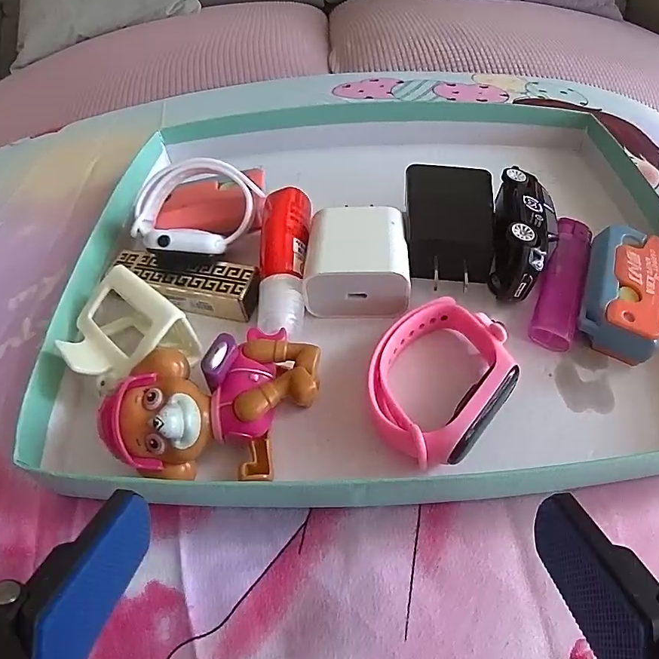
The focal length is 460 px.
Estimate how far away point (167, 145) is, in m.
0.27
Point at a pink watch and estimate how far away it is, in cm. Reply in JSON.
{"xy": [449, 444], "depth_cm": 14.2}
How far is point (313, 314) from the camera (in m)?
0.19
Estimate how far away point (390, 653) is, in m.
0.12
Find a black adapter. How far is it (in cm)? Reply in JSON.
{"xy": [449, 202], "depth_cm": 19.3}
